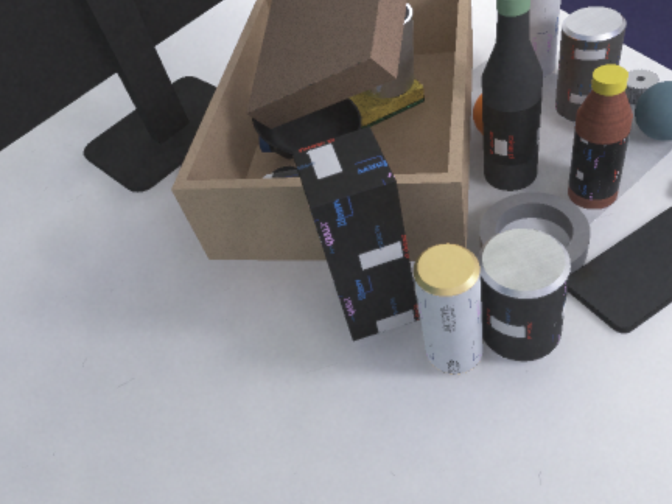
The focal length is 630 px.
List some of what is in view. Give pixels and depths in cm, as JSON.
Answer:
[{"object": "can", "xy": [450, 307], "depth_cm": 50.8}, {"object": "box", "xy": [336, 19], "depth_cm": 66.7}]

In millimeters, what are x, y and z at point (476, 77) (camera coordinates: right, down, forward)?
(196, -244, 872)

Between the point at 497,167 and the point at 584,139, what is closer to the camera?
the point at 584,139

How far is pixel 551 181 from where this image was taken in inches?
28.52

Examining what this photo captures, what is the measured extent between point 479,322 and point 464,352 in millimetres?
32

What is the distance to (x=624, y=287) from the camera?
0.61 meters

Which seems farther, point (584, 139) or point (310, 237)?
point (310, 237)

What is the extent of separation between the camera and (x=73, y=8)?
0.75m

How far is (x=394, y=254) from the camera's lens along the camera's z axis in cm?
55.5

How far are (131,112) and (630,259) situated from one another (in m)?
0.73

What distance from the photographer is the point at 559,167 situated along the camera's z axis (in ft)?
2.41

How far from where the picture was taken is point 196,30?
1115mm

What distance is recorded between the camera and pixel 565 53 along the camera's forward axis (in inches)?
28.23

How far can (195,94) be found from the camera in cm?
96.5

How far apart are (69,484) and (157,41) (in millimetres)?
570

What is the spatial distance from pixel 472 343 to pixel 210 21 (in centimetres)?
83.4

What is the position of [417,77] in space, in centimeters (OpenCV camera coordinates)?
(11.7, -25.0, 89.3)
